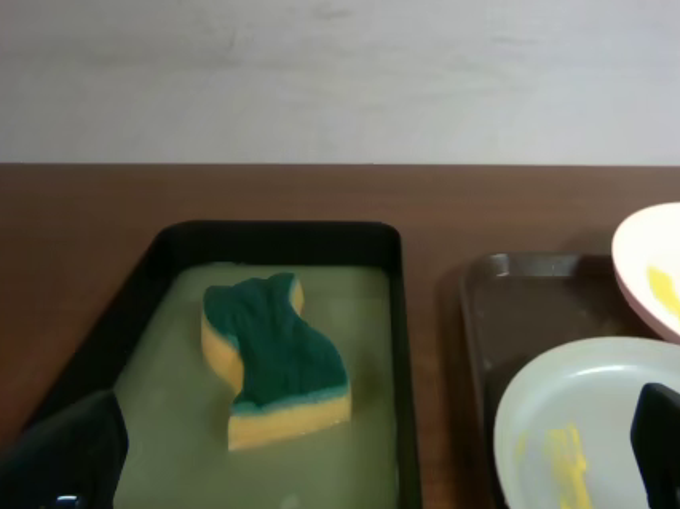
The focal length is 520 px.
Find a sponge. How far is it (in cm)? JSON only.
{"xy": [273, 358], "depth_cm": 29.8}
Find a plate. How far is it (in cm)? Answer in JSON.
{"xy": [575, 390], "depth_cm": 32.0}
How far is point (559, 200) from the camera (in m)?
0.553
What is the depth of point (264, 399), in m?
0.273
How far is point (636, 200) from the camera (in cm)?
55.6
